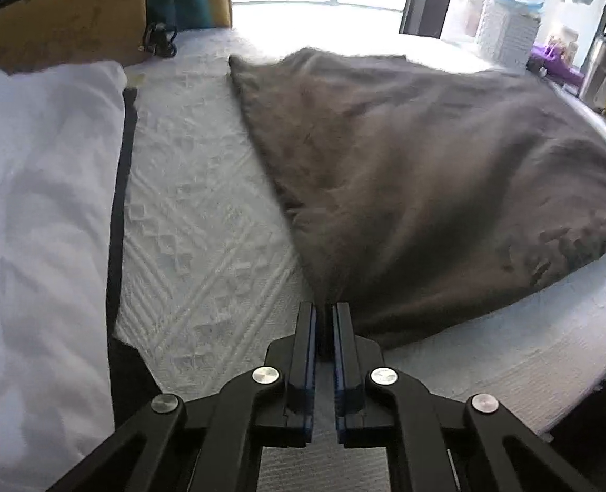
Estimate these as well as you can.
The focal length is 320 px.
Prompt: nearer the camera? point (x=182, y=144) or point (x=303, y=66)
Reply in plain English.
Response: Pretty sure it's point (x=182, y=144).

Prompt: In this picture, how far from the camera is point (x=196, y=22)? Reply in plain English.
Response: Approximately 39.7 cm.

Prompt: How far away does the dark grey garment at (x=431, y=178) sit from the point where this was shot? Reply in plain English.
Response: The dark grey garment at (x=431, y=178) sits about 19.6 cm away.

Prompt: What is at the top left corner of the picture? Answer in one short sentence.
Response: It looks like part of a brown cardboard box.

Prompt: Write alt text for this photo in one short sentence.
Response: A black two-fingered gripper reaches toward a dark brownish-grey cloth lying on a pale, patterned surface.

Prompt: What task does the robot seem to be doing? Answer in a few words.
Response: Handling or folding cloth

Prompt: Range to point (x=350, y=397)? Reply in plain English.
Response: About 7.0 cm.

